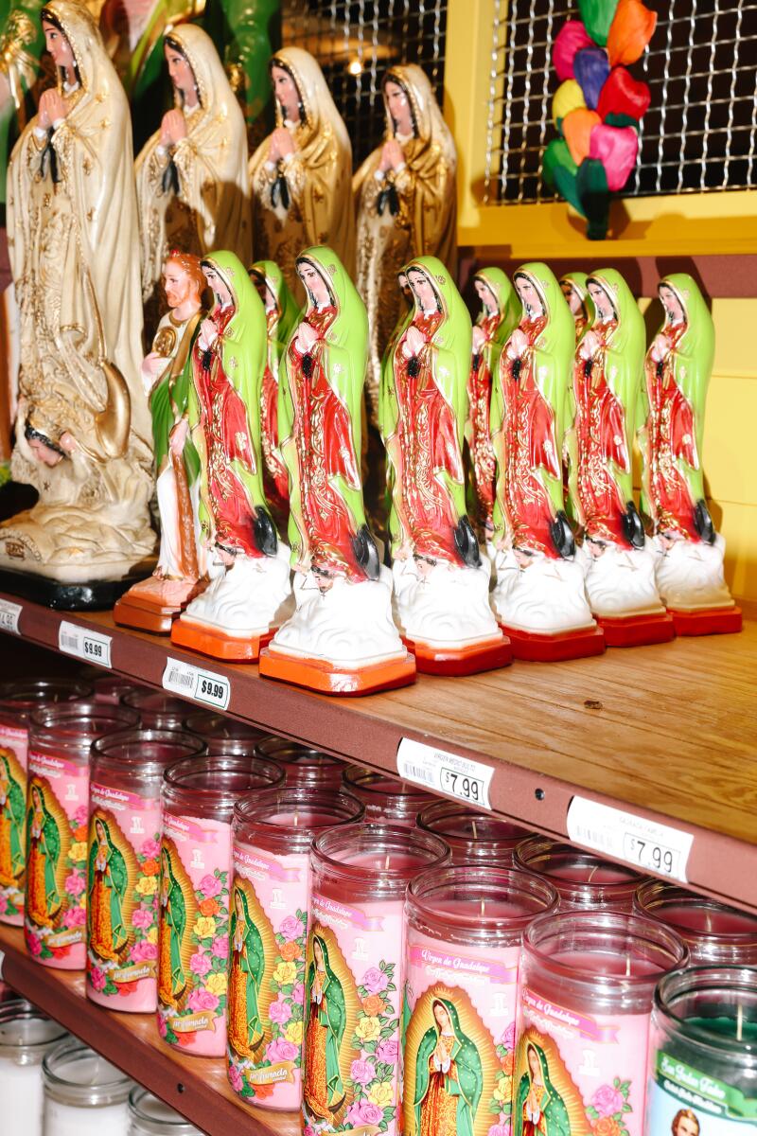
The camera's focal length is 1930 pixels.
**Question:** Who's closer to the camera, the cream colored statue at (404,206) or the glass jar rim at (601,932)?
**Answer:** The glass jar rim

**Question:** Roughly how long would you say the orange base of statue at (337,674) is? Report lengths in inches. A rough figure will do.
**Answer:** About 3 in

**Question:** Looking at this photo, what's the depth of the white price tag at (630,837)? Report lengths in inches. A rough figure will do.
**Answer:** About 33 in

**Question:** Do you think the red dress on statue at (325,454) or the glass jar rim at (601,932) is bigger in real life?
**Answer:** The red dress on statue

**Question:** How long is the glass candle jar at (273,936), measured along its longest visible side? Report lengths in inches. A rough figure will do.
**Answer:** About 7 in

